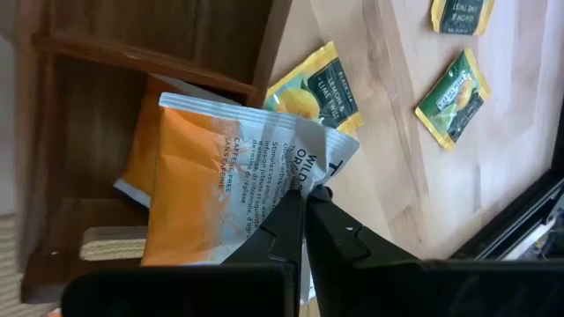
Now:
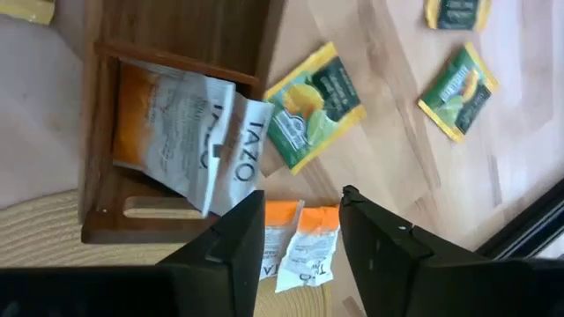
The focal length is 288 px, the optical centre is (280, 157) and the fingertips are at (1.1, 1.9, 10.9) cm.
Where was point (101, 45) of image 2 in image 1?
[43, 40]
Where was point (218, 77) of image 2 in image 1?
[203, 85]
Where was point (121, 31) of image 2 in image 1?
[76, 16]
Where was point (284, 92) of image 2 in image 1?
[276, 98]
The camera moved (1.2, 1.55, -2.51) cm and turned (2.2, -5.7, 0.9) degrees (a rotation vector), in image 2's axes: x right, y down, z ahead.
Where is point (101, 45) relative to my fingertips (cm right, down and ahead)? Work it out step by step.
Match in image 1: (43, 40)
Lens distortion: small
With the camera's turn undone = (43, 40) rotated by (-2.2, 5.7, -0.9) degrees = (89, 64)
Shift in y = 64 - 45 = 19 px
Pixels from centre = 64 - 157 = -93 px
Depth = (focal length · move down - pixels from centre · move ahead) / shift = (288 · 1.55 - (-93) · (-2.51)) / 19 = (446.4 - 233.43) / 19 = 212.97 / 19 = 11.2 cm
Right of the camera = (x - centre x) · depth / focal length = (101 - 280) · 11.2 / 288 = -7.0 cm
Down from the camera = (y - centre y) · depth / focal length = (45 - 157) · 11.2 / 288 = -4.4 cm
From the fingertips = (right, down, depth) - fingertips = (-7.0, -4.4, 11.2) - (1.1, 1.9, 10.9) = (-8.1, -6.3, 0.3) cm
Between the fingers? no
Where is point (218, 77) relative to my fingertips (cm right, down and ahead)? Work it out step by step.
Match in image 1: (203, 85)
Lens distortion: small
With the camera's turn undone = (203, 85) rotated by (-2.2, 5.7, -0.9) degrees = (233, 99)
Shift in y = 99 - 77 = 22 px
Pixels from centre = 99 - 157 = -58 px
Depth = (focal length · move down - pixels from centre · move ahead) / shift = (288 · 1.55 - (-58) · (-2.51)) / 22 = (446.4 - 145.58) / 22 = 300.82 / 22 = 13.7 cm
Right of the camera = (x - centre x) · depth / focal length = (218 - 280) · 13.7 / 288 = -2.9 cm
Down from the camera = (y - centre y) · depth / focal length = (77 - 157) · 13.7 / 288 = -3.8 cm
From the fingertips = (right, down, depth) - fingertips = (-2.9, -3.8, 13.7) - (1.1, 1.9, 10.9) = (-4.0, -5.7, 2.8) cm
Between the fingers? no
